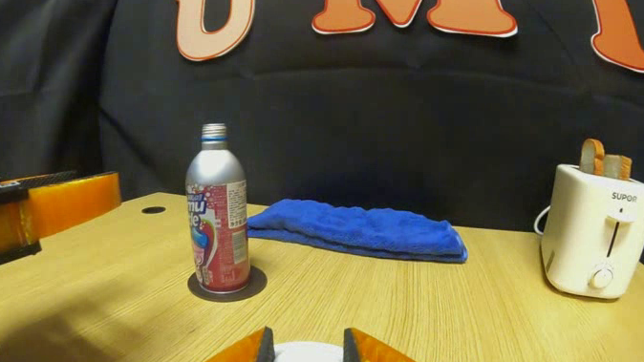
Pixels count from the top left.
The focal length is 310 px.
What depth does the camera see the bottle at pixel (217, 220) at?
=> 27.4cm
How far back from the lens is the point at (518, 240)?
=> 45.2cm
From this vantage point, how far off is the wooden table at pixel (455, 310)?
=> 27.3cm
